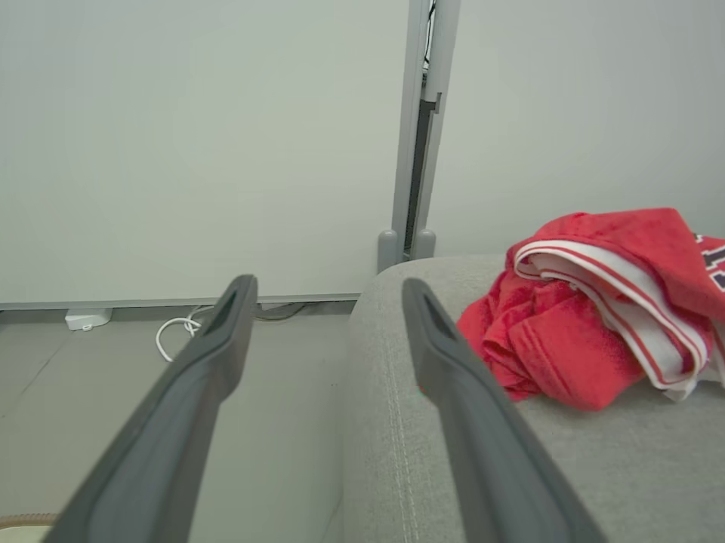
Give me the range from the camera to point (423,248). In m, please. 0.767
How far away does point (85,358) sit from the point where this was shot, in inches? 29.1
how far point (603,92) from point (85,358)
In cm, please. 111.0
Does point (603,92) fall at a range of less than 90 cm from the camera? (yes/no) yes
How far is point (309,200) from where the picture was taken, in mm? 696
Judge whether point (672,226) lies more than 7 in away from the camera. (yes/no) yes
